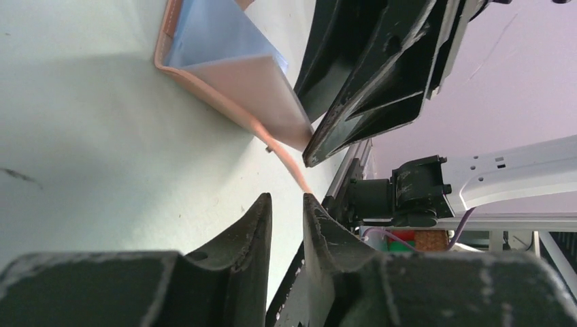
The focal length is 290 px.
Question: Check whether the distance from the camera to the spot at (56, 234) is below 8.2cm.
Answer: nope

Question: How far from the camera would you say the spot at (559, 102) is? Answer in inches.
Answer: The depth is 23in.

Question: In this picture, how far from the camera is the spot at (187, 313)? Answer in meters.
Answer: It's about 0.04m away.

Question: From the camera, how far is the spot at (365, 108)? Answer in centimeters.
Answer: Its depth is about 17cm.

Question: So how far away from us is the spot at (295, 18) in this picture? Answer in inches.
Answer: Somewhere near 14in.

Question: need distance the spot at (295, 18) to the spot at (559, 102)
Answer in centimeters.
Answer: Around 58cm.

